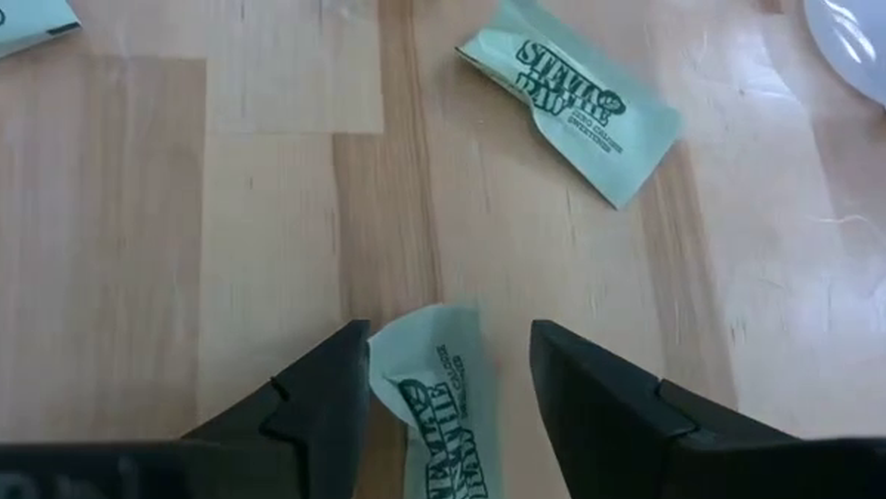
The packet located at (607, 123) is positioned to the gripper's right.
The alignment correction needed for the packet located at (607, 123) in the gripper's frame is 0.041 m to the right and 0.045 m up.
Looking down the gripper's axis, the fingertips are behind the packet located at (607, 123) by 0.038 m.
